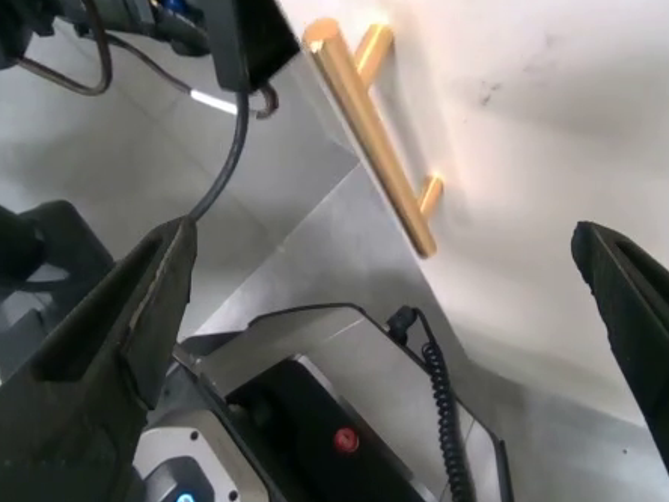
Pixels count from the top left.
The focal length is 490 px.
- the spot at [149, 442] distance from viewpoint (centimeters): 42.9
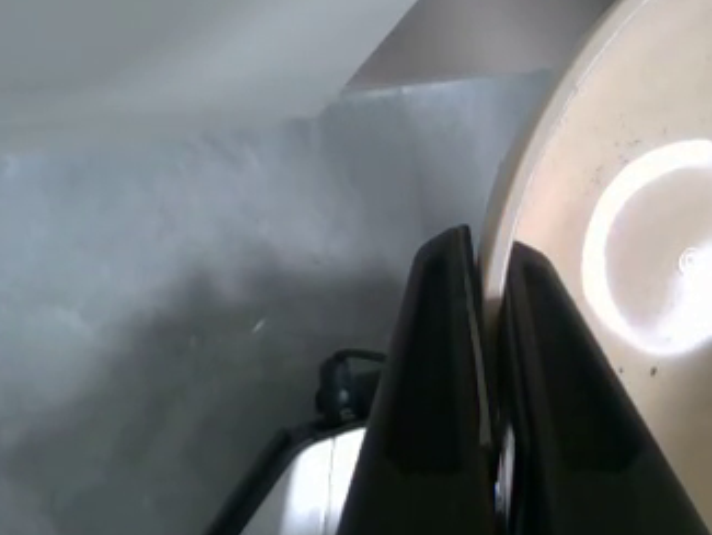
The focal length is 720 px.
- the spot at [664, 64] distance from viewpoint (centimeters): 14.6
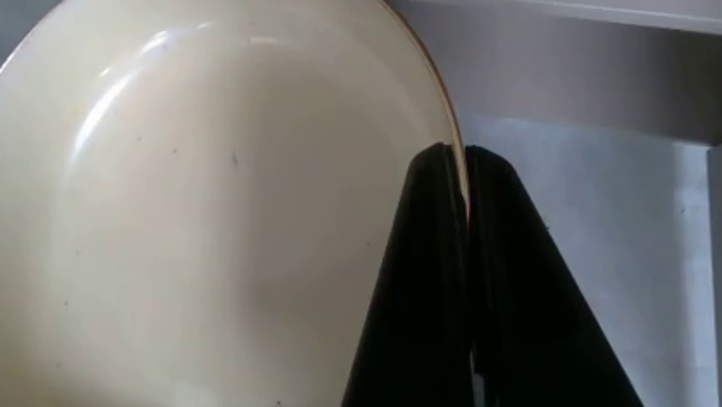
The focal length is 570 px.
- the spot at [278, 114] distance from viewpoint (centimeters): 16.8
